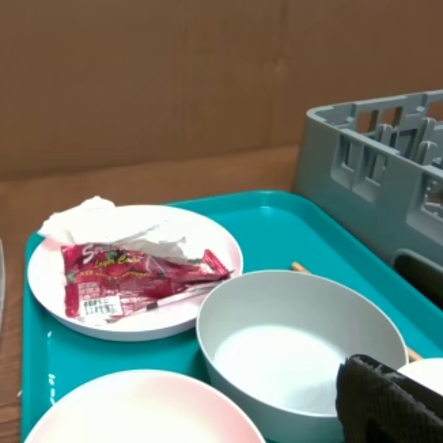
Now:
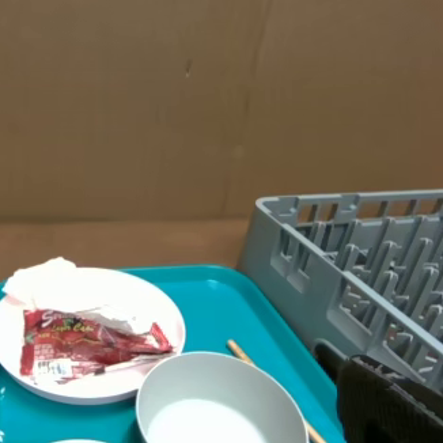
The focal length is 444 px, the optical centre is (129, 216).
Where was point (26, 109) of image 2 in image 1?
[43, 48]
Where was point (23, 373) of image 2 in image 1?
[69, 314]
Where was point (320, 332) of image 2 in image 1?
[399, 242]
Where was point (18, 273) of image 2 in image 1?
[53, 216]
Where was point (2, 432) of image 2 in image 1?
[52, 376]
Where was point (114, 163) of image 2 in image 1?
[144, 98]
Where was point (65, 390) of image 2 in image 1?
[117, 327]
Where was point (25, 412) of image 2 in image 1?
[75, 354]
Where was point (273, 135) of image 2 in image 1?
[318, 44]
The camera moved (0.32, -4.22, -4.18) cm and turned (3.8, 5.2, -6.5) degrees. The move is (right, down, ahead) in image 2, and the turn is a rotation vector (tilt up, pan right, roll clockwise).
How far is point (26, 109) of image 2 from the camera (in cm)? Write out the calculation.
Match in image 1: (43, 48)
Lens distortion: small
Without the rotation = (43, 48) rotated by (-3.8, -5.2, 6.5) degrees = (21, 67)
Parallax in y = 67 - 109 = -42 px
Pixels from centre = 67 - 216 = -149 px
Depth = (focal length * move down - pixels from centre * move ahead) / parallax = (444 * (-4.22) - (-149) * (-4.18)) / (-42) = (-1873.68 - 622.82) / (-42) = -2496.5 / (-42) = 59.4 cm
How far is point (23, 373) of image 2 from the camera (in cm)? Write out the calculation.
Match in image 1: (69, 314)
Lens distortion: small
Without the rotation = (69, 314) rotated by (-3.8, -5.2, 6.5) degrees = (13, 337)
Parallax in y = 337 - 373 = -36 px
Pixels from centre = 337 - 216 = 121 px
Depth = (focal length * move down - pixels from centre * move ahead) / parallax = (444 * (-4.22) - 121 * (-4.18)) / (-36) = (-1873.68 - (-505.78)) / (-36) = -1367.9 / (-36) = 38.0 cm
